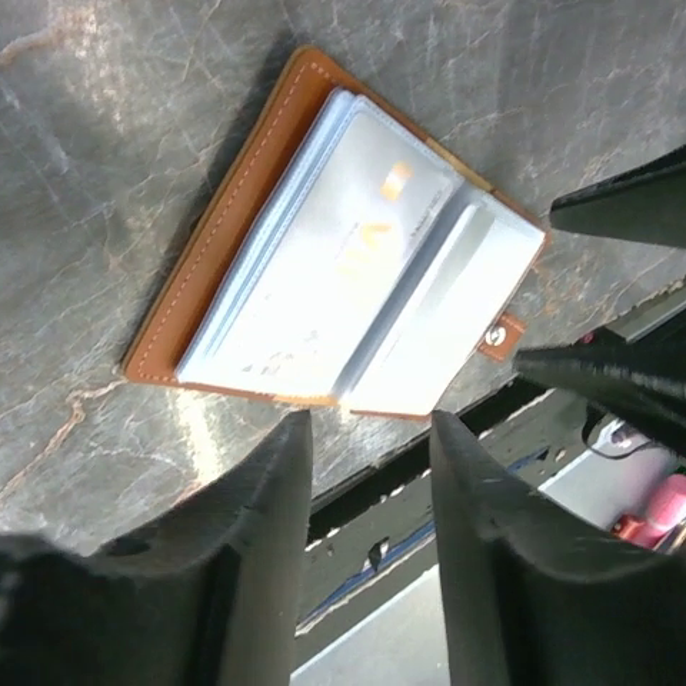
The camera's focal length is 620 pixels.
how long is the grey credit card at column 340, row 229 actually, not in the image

9.6 cm

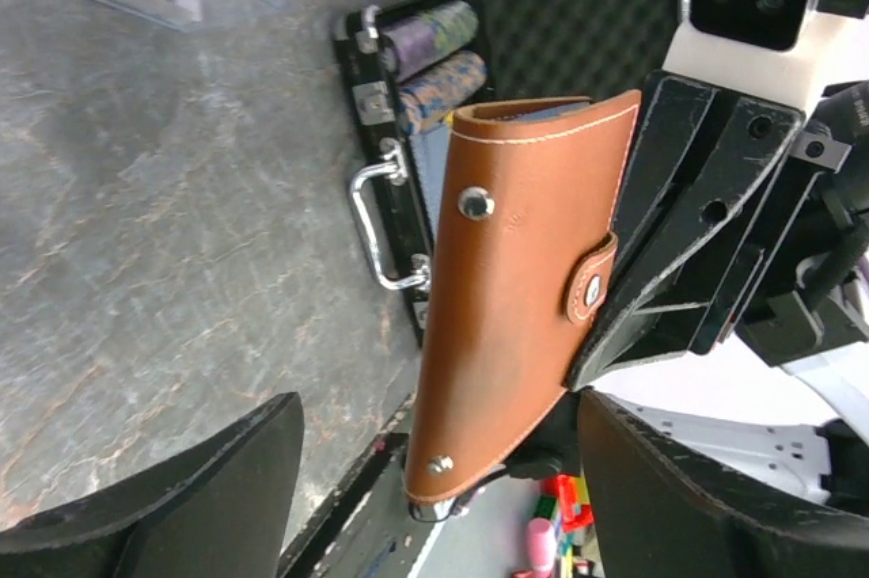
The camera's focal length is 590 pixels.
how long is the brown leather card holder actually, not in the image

10.2 cm

